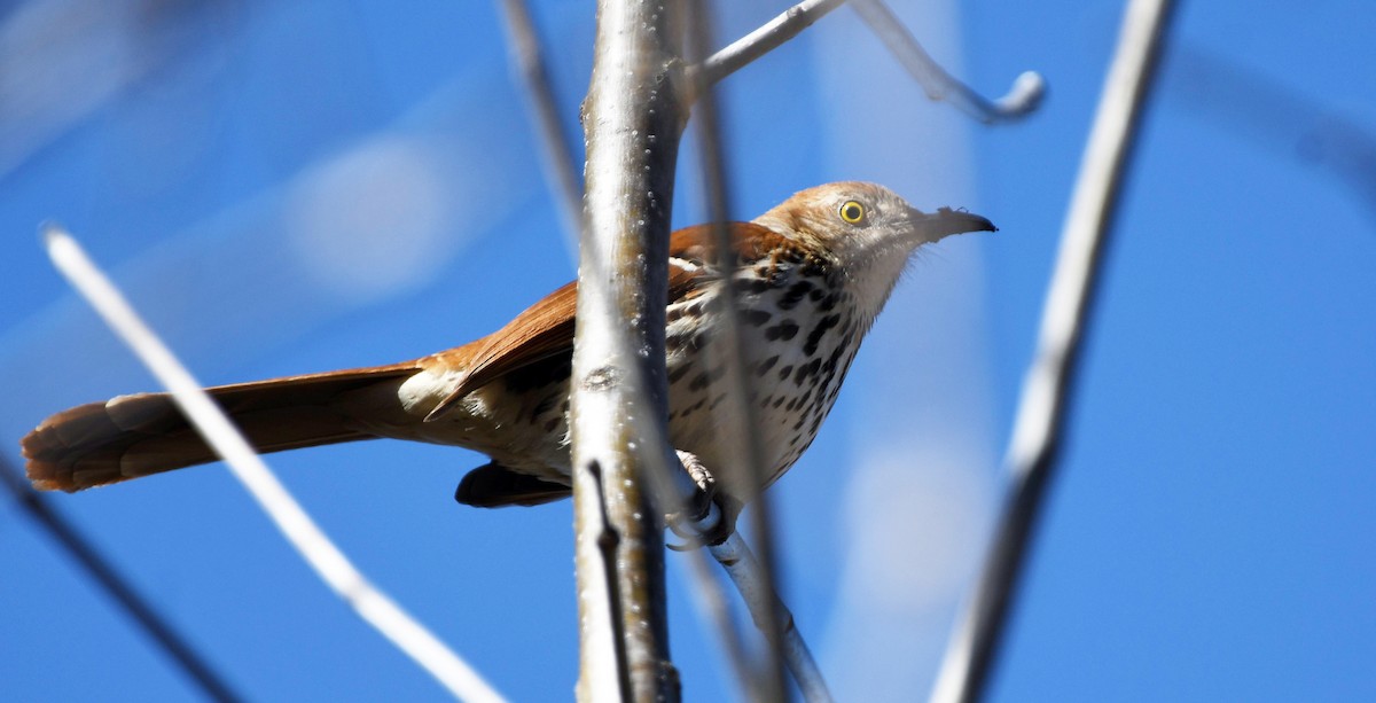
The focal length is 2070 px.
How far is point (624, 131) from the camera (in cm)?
37.8
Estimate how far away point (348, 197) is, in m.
0.342
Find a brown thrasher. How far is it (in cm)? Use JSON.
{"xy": [532, 356], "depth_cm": 54.8}
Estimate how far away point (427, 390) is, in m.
0.572
